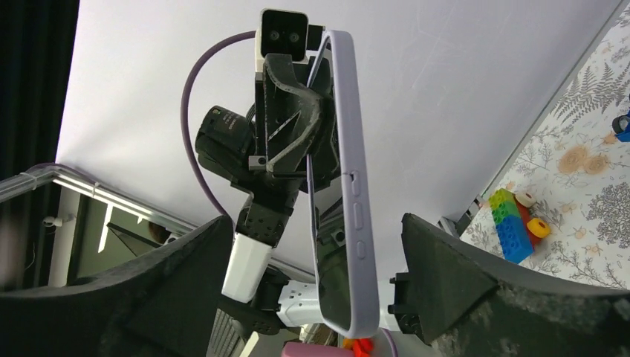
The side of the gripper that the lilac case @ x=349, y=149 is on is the right.
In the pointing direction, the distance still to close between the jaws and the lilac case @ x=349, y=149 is 2.2 cm.
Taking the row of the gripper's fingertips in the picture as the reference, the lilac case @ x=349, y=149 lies above it.
